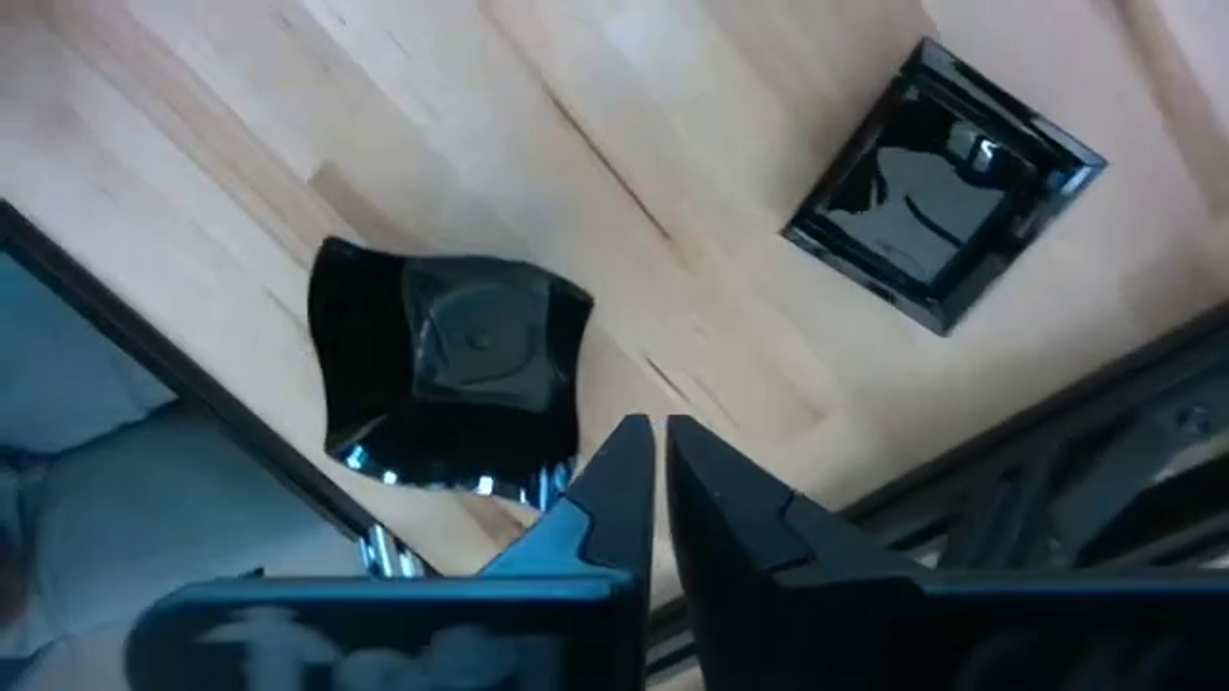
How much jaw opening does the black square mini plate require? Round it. about 6 centimeters
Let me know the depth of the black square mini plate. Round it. about 17 centimeters
